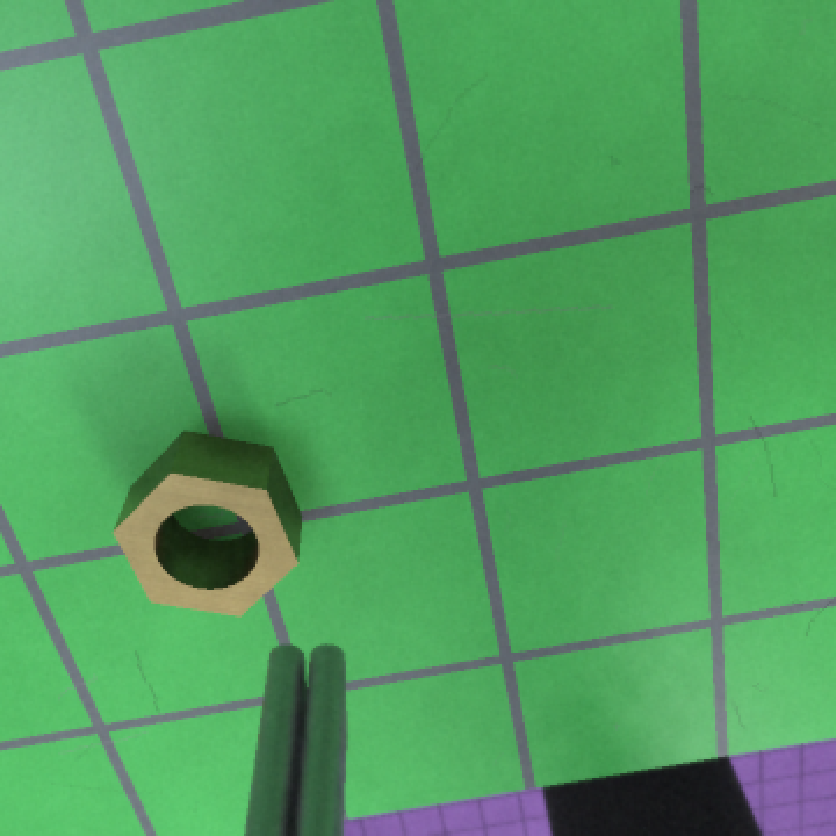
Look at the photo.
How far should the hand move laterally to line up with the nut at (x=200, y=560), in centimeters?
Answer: It's 2.8 cm to the left.
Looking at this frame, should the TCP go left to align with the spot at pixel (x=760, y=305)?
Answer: No
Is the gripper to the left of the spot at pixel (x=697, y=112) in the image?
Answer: Yes
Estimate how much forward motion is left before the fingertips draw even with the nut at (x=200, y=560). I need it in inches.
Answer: 2.5 in or so.
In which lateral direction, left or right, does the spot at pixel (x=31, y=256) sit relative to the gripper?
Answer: Confirmed: left.
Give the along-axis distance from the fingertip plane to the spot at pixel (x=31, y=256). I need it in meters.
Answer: 0.072 m.
